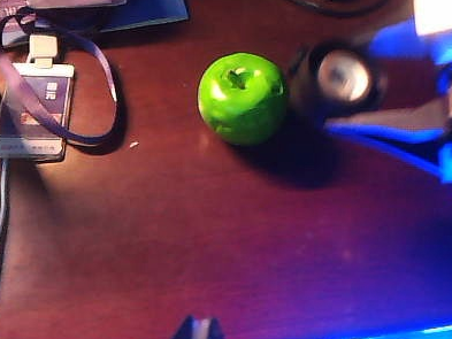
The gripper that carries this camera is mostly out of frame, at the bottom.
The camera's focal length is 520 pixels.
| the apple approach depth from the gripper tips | 33 cm. |
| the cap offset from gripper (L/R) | Right: 6 cm. |
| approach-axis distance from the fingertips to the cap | 26 cm. |
